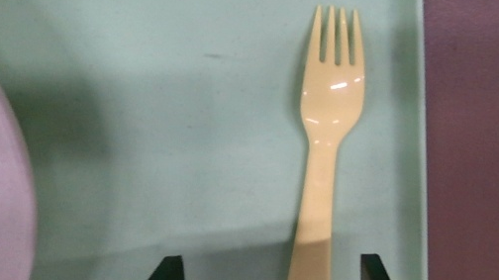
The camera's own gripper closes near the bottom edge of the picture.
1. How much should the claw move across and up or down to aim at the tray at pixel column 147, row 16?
left 46 millimeters; up 104 millimeters
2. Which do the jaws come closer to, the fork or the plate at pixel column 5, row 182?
the fork
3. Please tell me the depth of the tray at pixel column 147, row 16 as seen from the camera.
~144 millimeters
